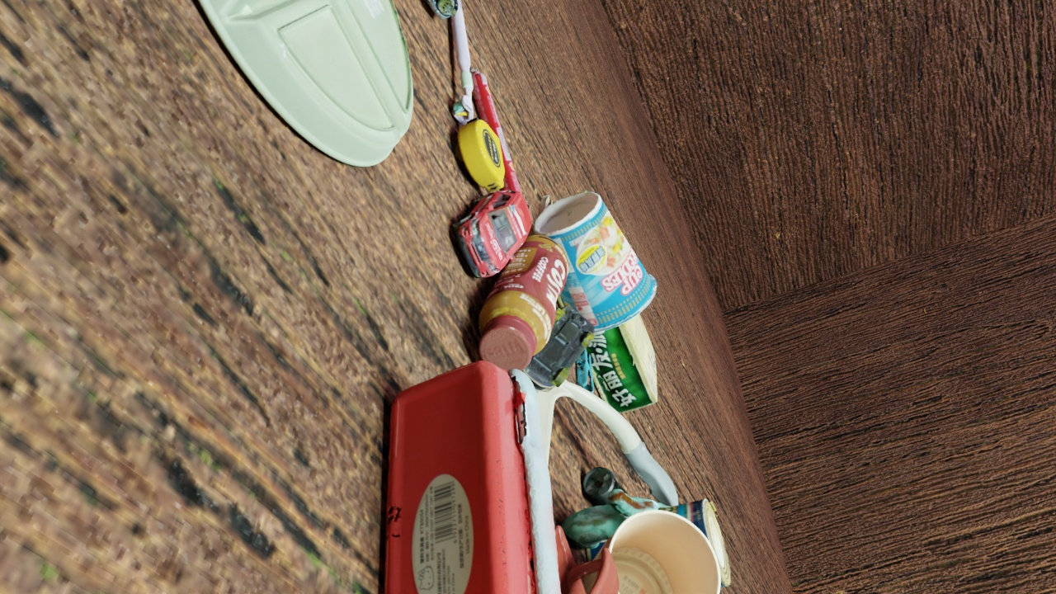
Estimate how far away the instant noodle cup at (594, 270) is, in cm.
73.1
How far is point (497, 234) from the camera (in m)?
0.612
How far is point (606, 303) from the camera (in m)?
0.845
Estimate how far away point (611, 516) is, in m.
0.597
